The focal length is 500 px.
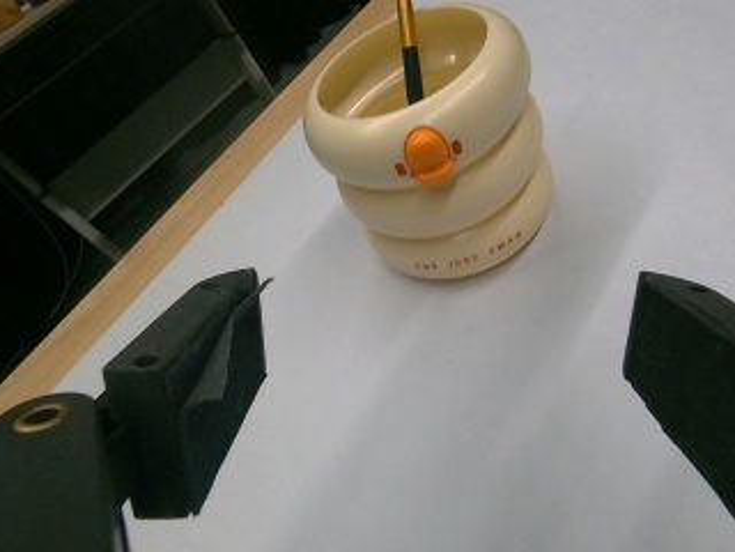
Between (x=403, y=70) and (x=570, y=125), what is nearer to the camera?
(x=403, y=70)

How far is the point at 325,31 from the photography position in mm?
2270

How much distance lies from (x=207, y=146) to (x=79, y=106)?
66.0 cm

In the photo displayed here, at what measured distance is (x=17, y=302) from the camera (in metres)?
1.55

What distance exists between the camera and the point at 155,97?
1.56 m

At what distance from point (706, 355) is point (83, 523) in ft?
0.28

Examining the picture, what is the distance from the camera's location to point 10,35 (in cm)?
92.8

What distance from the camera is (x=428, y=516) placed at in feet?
0.64

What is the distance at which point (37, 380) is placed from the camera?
373 mm

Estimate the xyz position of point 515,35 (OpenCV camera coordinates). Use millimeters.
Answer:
(60, -97, 198)

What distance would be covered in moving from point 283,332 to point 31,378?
0.23m

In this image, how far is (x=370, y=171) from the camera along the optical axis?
199 millimetres

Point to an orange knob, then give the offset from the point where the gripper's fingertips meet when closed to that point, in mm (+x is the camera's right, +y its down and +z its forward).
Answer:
(428,150), offset (7, -54, 72)

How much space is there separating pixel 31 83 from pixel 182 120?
0.41 metres

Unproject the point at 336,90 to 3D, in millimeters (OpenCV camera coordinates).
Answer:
(-15, -90, 244)

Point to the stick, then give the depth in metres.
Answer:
[407, 54], 0.229 metres

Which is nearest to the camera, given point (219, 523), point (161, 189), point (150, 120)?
point (219, 523)

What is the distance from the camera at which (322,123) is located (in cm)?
20.8

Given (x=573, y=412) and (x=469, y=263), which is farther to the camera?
(x=469, y=263)
